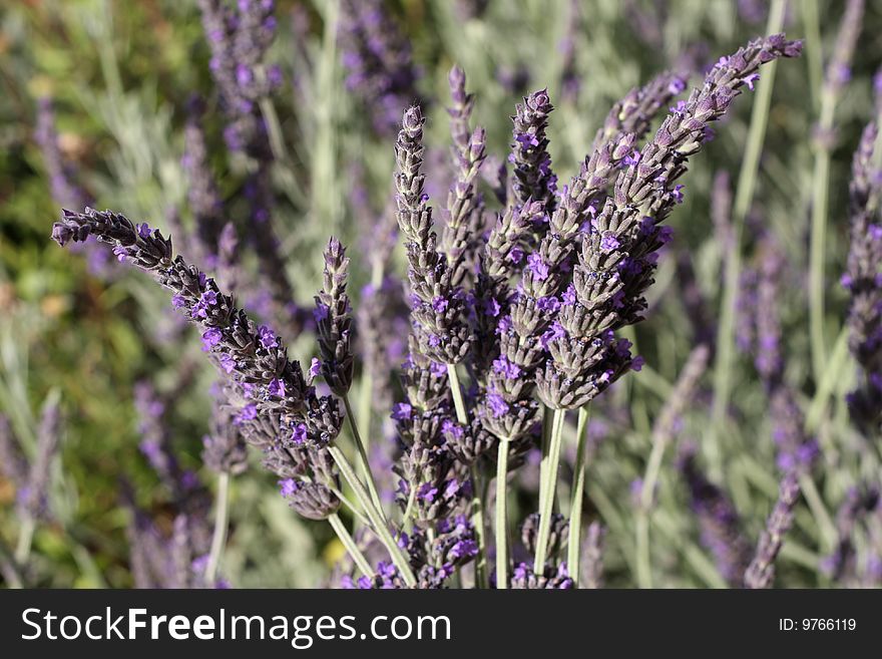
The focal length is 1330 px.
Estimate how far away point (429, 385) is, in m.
0.279
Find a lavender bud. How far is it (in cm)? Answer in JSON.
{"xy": [335, 320], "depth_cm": 26.8}
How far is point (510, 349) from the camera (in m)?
0.265
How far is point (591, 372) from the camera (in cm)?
26.1
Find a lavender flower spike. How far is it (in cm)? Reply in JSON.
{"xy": [204, 313], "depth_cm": 24.6}
